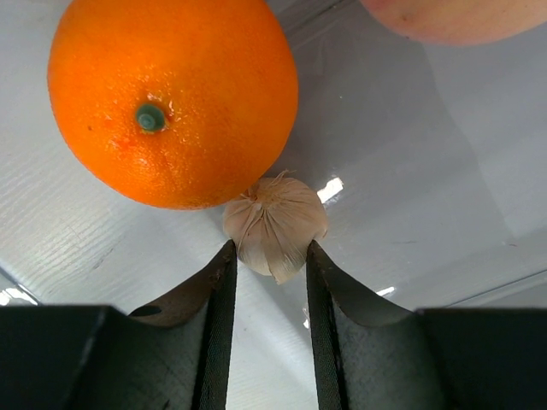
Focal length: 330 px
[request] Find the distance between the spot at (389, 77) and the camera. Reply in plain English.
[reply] It's 146 millimetres away.
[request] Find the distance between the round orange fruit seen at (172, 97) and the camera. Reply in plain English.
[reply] It's 80 millimetres away.
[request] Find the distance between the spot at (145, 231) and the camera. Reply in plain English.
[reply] It's 188 millimetres away.
